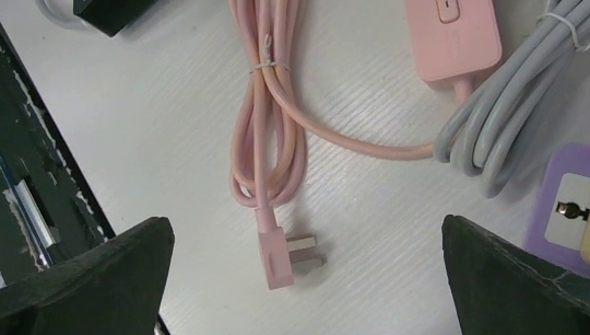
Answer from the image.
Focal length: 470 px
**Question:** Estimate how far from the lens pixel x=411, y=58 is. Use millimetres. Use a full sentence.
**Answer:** From the viewpoint of this photo, pixel x=411, y=58 is 283 millimeters away.

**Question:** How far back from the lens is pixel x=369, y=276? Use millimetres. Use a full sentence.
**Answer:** Pixel x=369, y=276 sits 281 millimeters from the camera.

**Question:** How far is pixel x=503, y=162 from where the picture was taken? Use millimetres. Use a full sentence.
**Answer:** The scene depth at pixel x=503, y=162 is 247 millimeters.

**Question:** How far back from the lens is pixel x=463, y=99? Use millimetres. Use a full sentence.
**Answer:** The scene depth at pixel x=463, y=99 is 251 millimeters.

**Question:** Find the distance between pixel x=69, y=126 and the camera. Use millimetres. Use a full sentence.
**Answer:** The photo places pixel x=69, y=126 at a depth of 402 millimeters.

